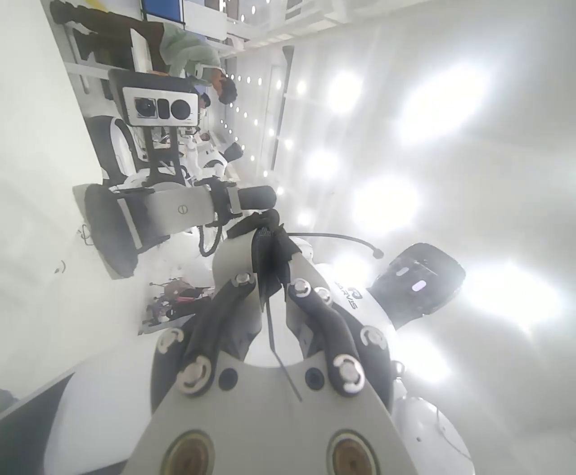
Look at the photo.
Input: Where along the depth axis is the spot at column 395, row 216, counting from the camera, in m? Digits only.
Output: 3.303
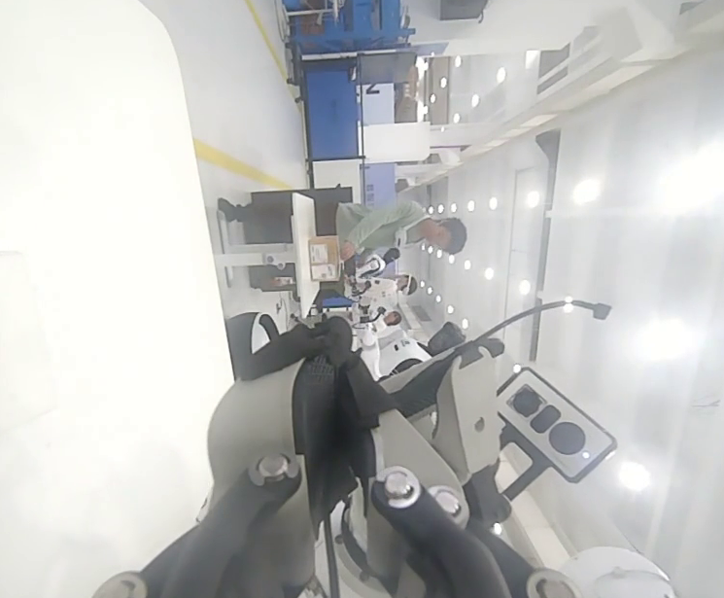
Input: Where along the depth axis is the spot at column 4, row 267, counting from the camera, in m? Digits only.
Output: 0.285
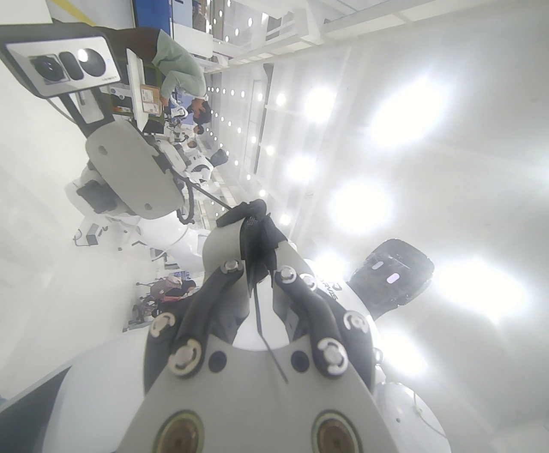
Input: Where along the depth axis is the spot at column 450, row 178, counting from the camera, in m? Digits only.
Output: 2.421
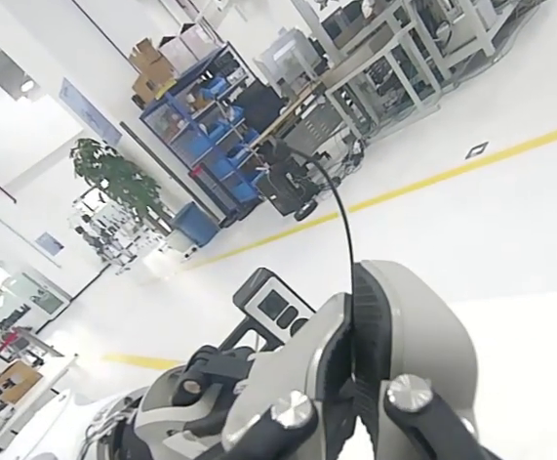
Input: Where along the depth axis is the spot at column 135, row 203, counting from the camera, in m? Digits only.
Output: 5.712
